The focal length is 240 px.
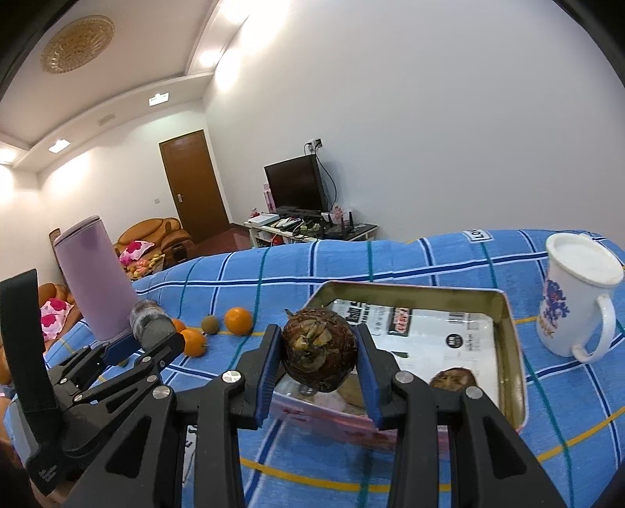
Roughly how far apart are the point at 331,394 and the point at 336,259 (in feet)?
0.57

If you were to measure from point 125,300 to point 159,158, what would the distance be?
14.219 ft

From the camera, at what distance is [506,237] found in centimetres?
24.0

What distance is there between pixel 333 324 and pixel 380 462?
0.12 metres

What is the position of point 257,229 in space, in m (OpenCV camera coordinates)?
(-0.597, -0.408, 2.412)

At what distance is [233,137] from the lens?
9.245 feet

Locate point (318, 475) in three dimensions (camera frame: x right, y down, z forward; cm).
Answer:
(0.2, 14.6, 12.4)

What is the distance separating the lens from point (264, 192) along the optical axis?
8.177 ft

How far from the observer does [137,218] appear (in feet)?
10.91

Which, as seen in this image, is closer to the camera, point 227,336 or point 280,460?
point 280,460

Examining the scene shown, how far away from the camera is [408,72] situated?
853mm

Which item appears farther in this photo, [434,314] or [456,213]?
[456,213]

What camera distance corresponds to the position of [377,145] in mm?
1259

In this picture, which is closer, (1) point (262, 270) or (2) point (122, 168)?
(1) point (262, 270)

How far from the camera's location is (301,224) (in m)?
1.80

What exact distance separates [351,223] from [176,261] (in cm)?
260.3

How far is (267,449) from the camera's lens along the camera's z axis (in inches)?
5.83

